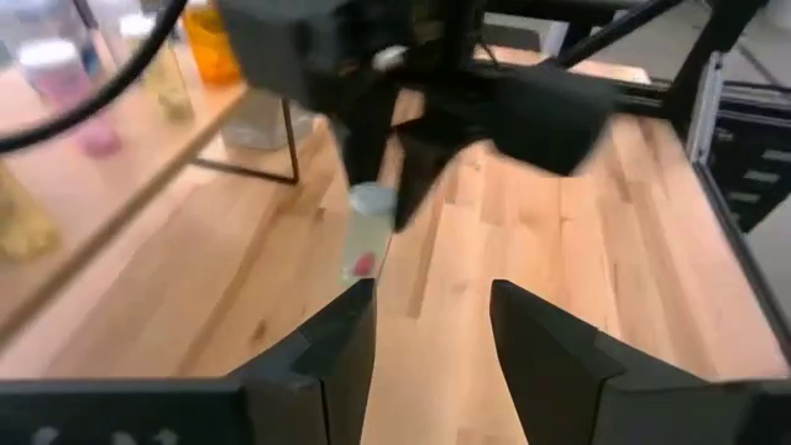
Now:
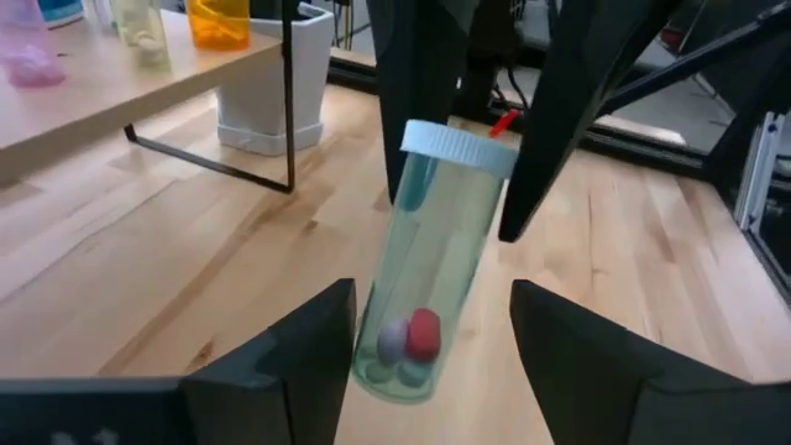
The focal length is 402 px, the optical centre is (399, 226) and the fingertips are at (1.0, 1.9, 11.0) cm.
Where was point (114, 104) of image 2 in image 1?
[161, 165]
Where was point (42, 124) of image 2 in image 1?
[119, 194]
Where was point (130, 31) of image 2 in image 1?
[159, 87]
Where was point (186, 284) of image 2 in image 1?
[230, 281]
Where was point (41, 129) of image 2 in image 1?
[120, 201]
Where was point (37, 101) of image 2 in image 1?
[109, 170]
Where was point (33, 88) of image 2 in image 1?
[105, 158]
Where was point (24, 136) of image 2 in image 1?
[111, 209]
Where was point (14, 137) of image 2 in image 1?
[104, 211]
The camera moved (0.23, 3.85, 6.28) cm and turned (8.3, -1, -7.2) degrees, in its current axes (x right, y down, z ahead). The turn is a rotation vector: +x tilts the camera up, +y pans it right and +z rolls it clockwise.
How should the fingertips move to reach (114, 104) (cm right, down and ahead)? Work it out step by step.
Match in image 1: (161, 165)
Lens distortion: small
Corrected for the turn = (161, 165) rotated by (-8.3, 1, 7.2) degrees = (180, 196)
Shift in y = 196 - 104 = 92 px
Pixels from centre = 196 - 226 = -30 px
Depth = (focal length * move down - pixels from centre * move ahead) / shift = (402 * 3.85 - (-30) * 6.28) / 92 = (1547.7 - (-188.4)) / 92 = 1736.1 / 92 = 18.9 cm
Right of the camera: about -13.6 cm
Down from the camera: about -5.8 cm
Offset = (right, down, depth) - fingertips = (-13.6, -5.8, 18.9) - (1.0, 1.9, 11.0) = (-14.6, -7.7, 7.9) cm
Between the fingers? no
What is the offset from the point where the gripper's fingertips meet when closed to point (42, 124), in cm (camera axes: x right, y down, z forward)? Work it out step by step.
Match in image 1: (119, 194)
Lens distortion: small
Corrected for the turn = (119, 194) rotated by (-8.3, 1, 7.2) degrees = (134, 218)
Shift in y = 218 - 124 = 94 px
Pixels from centre = 218 - 226 = -8 px
Depth = (focal length * move down - pixels from centre * move ahead) / shift = (402 * 3.85 - (-8) * 6.28) / 94 = (1547.7 - (-50.24)) / 94 = 1597.94 / 94 = 17.0 cm
Right of the camera: about -15.3 cm
Down from the camera: about -4.4 cm
Offset = (right, down, depth) - fingertips = (-15.3, -4.4, 17.0) - (1.0, 1.9, 11.0) = (-16.3, -6.3, 6.0) cm
Between the fingers? no
